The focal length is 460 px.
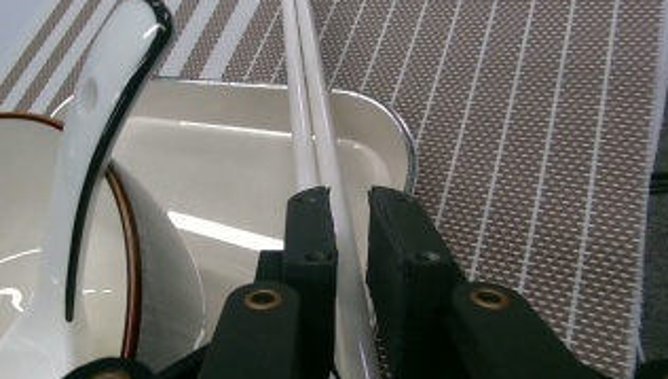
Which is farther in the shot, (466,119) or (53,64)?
(53,64)

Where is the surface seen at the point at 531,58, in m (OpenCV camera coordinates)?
(0.066, -0.044, 0.157)

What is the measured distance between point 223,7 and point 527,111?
144 millimetres

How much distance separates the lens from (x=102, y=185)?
0.289ft

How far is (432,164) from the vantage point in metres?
0.149

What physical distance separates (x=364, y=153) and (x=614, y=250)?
0.076 metres

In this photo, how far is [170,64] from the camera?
0.206 meters

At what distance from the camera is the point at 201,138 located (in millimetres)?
176

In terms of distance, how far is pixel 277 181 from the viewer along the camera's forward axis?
0.158 meters

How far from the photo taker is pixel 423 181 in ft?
0.482

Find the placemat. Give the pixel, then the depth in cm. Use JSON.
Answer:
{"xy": [521, 104], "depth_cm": 15.0}

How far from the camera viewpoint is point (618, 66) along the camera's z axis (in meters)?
0.147

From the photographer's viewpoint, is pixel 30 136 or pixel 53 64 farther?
pixel 53 64

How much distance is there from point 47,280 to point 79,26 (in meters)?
0.193

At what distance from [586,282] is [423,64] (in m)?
0.090

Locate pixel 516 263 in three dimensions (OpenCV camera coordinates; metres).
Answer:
(0.050, 0.020, 0.128)

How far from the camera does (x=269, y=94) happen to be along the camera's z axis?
0.158m

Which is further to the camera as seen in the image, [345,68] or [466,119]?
[345,68]
